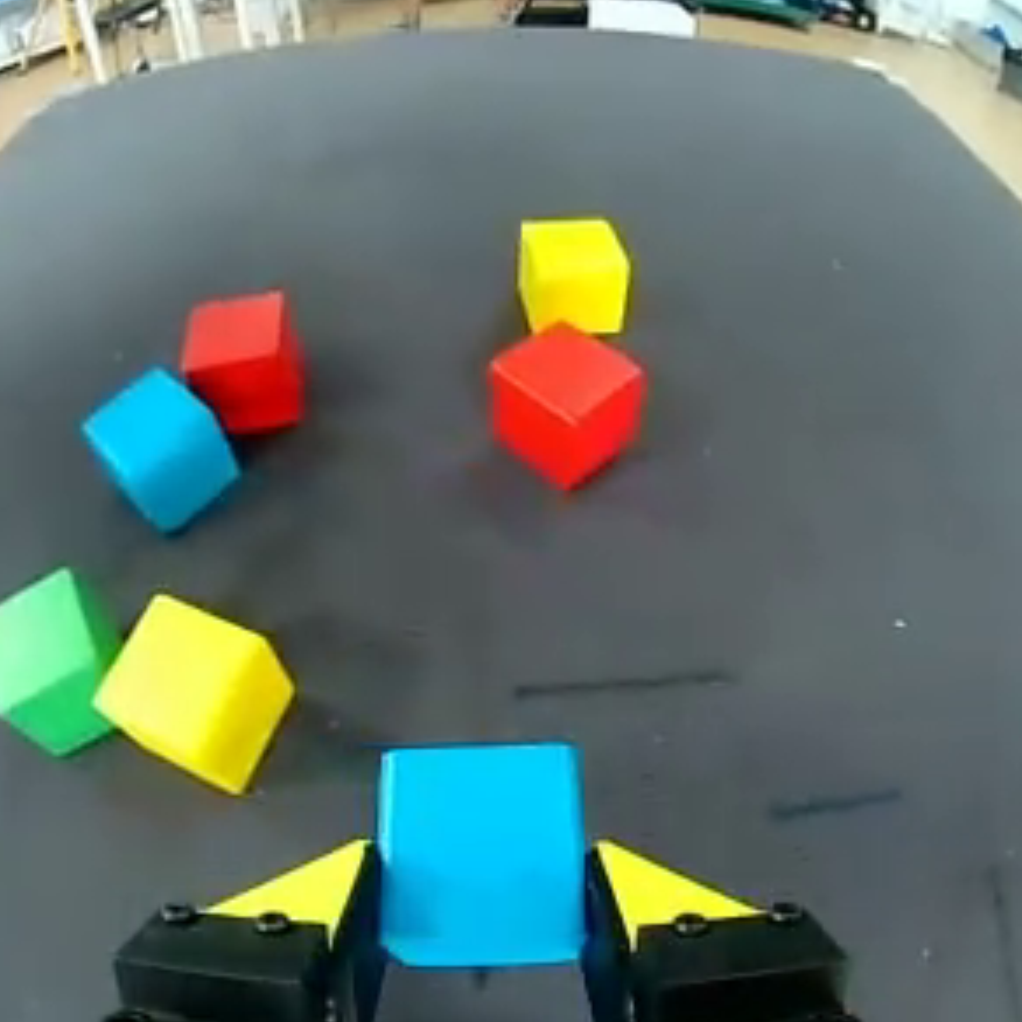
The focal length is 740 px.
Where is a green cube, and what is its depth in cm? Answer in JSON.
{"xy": [47, 642], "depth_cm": 14.8}
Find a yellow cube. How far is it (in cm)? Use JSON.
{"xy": [194, 687], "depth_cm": 14.4}
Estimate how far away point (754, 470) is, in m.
0.21
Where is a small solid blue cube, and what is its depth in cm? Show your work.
Position in the image: (481, 834)
Endpoints: (383, 860), (583, 853)
Span in pixels = √((583 − 383)² + (860 − 853)²) = 200 px
True span ≈ 2.9 cm
Distance = focal length × true span / span in pixels = 740 × 2.9 / 200 = 10.7 cm
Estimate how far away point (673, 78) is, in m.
0.38
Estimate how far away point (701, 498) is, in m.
0.21
